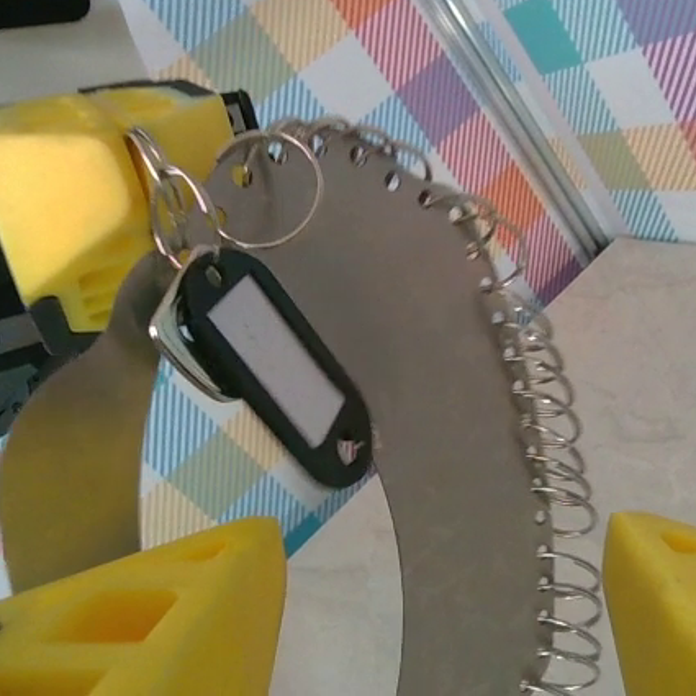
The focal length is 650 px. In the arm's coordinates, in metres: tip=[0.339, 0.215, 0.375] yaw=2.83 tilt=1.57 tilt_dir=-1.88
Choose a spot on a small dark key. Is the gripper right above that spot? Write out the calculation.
Small dark key: pixel (259, 348)
Going straight down, the gripper lands: below the image
Offset right in the image ≈ -0.025 m
Offset up in the image ≈ 0.040 m
Image right, in the arm's axes = (cos(yaw), sin(yaw)) = (cos(2.83), sin(2.83)) = (-0.952, 0.307)
Image up, in the arm's axes = (-sin(yaw), cos(yaw)) = (-0.307, -0.952)
Move = offset right · image right + offset up · image up = -0.025 · (-0.952, 0.307) + 0.040 · (-0.307, -0.952) = (0.012, -0.046) m
New position = tip + move = (0.339, 0.215) + (0.012, -0.046) = (0.351, 0.169) m
Length of the move = √(0.012² + (-0.046)²) = 0.048 m
Lined up (within 0.02 m)? 0.048 ≥ 0.02, so no
